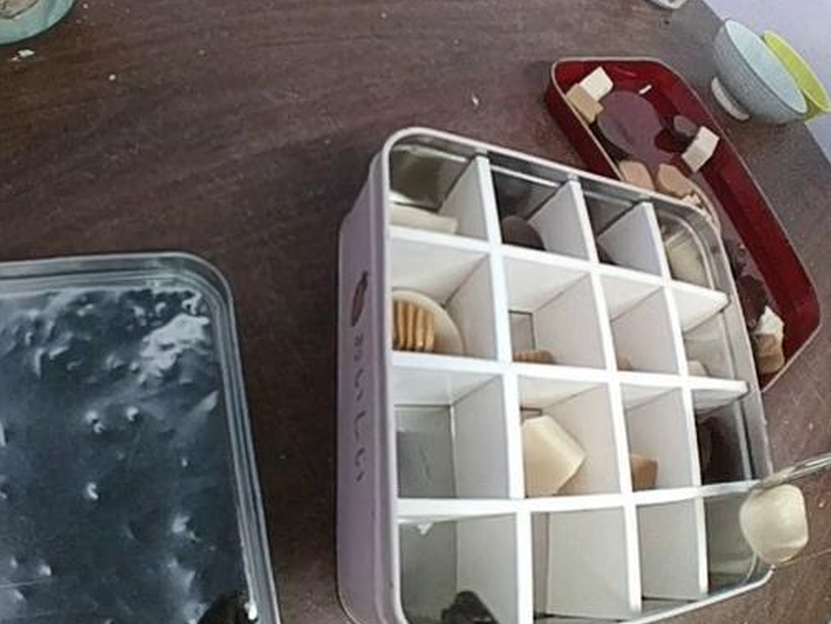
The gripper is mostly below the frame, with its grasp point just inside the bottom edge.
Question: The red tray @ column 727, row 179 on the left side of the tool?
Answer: No

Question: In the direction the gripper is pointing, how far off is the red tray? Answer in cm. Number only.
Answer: 30.5

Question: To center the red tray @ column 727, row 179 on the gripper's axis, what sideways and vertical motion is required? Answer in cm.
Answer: right 29.2, up 4.8

